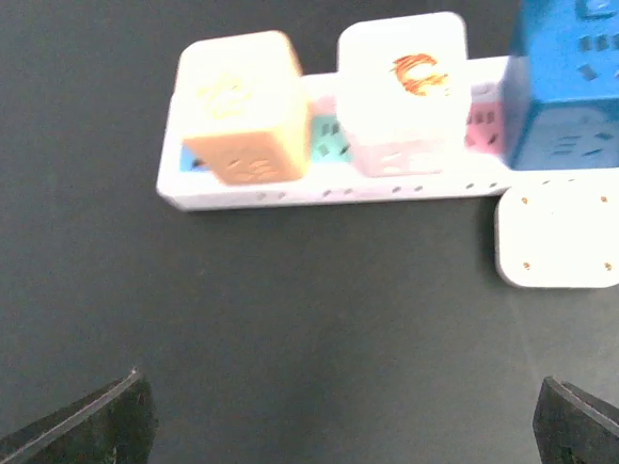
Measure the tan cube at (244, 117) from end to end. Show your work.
Real size ≈ 7.5 cm
Opposite edges: (233, 36), (254, 183)
Size in pixels = √((254 − 233)² + (183 − 36)²) = 148 px
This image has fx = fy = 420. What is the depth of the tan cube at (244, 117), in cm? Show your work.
Depth = focal length × real size / size in pixels = 420 × 7.5 / 148 = 21.3 cm
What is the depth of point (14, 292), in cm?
29.1
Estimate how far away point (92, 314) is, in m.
0.275
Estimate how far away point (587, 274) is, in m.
0.214
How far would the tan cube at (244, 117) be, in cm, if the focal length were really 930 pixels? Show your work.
Depth = focal length × real size / size in pixels = 930 × 7.5 / 148 = 47.1 cm
